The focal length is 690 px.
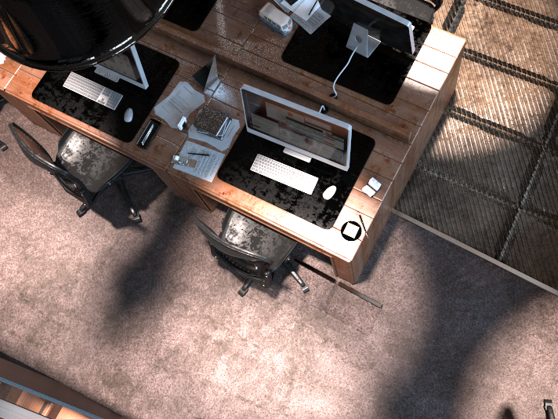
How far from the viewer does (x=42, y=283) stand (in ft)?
17.4

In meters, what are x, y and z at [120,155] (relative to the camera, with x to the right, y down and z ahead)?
(-1.13, -0.38, 5.02)

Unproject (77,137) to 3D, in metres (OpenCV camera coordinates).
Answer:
(-1.45, -0.52, 5.09)

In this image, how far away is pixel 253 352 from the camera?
16.2ft

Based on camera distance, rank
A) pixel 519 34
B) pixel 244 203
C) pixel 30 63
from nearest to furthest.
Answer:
pixel 30 63, pixel 244 203, pixel 519 34

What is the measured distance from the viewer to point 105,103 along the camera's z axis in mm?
4830

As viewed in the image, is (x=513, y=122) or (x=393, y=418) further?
(x=513, y=122)

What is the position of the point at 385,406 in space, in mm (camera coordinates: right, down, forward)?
(718, 1324, 4706)

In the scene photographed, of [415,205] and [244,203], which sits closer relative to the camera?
[244,203]

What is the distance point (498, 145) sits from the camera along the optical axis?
16.9ft

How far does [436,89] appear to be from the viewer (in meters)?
4.55

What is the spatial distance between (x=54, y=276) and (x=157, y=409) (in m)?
1.27

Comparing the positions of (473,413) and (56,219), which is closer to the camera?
(473,413)

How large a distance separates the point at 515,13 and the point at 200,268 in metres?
3.21

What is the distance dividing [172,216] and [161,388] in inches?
49.4

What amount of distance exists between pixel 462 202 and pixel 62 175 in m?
2.84

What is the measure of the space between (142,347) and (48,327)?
728mm

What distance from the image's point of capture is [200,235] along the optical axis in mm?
5245

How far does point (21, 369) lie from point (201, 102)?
2.16 metres

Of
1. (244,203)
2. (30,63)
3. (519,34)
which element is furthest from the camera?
(519,34)

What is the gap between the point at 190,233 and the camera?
17.3 ft

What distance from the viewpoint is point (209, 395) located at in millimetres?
4884

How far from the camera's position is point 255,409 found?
4.82 meters
